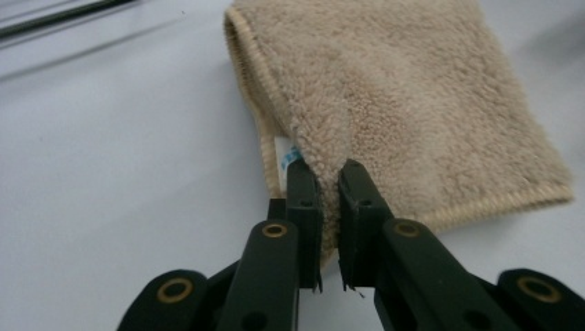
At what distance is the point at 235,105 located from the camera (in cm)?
15.0

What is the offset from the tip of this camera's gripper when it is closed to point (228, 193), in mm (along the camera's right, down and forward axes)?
(-39, 6, 20)

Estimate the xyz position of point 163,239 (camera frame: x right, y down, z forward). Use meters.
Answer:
(-0.052, 0.030, 0.122)

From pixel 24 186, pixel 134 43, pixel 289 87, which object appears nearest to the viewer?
pixel 289 87

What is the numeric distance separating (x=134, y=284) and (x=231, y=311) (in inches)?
3.32

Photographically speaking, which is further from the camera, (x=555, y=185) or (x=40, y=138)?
(x=40, y=138)

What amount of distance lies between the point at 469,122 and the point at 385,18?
2.26 inches

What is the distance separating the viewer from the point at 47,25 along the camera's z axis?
157mm

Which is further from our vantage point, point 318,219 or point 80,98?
point 80,98

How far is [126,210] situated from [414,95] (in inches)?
4.94

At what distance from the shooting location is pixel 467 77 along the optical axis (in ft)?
0.407

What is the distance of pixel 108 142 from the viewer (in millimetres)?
135

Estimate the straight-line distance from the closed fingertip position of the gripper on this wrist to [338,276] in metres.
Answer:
0.039

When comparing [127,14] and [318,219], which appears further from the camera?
[127,14]

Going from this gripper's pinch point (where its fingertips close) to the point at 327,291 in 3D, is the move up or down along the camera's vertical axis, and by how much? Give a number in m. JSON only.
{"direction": "down", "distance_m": 0.045}

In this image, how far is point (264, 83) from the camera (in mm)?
99

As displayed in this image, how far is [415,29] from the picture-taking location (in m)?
0.132

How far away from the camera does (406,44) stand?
0.127 meters

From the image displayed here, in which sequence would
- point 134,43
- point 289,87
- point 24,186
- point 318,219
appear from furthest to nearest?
point 134,43 > point 24,186 > point 289,87 > point 318,219

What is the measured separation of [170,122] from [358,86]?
0.089 meters

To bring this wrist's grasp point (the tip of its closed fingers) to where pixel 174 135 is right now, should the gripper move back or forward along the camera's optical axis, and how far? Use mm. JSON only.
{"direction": "forward", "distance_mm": 28}

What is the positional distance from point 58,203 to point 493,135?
17.5 centimetres

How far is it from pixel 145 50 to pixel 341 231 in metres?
0.142

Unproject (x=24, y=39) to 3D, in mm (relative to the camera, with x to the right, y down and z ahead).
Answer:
(-137, -64, 152)

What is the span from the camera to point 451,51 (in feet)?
0.423

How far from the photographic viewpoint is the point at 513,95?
0.400 feet

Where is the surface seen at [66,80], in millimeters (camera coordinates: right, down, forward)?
(-110, -41, 145)
